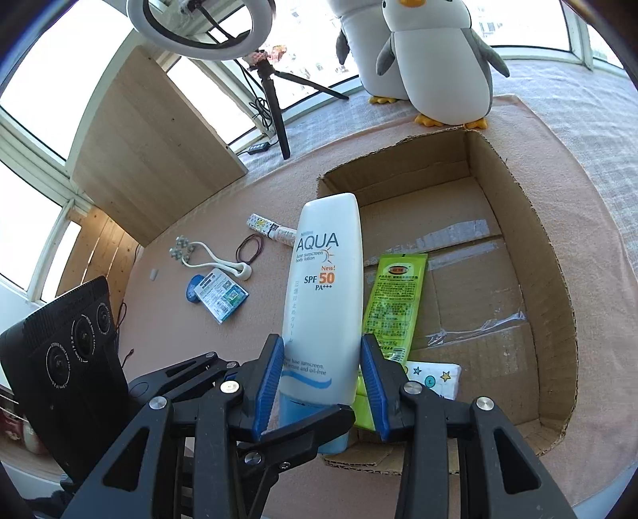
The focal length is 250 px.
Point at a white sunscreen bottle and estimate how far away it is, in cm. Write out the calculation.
Pixel: (324, 294)
Edges: (285, 307), (362, 313)
Size in the image = √((362 − 285)² + (313 − 307)²) = 77 px
Actual size ≈ 4.0 cm
Distance from the camera = focal length × actual size ÷ size in the image = 250 × 4.0 ÷ 77 = 13.0 cm
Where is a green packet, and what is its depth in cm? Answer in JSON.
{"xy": [395, 298], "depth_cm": 18.9}
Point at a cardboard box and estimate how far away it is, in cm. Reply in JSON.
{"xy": [439, 193], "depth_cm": 22.8}
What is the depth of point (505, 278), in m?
0.166
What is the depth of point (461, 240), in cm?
19.9
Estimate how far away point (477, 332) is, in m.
0.165
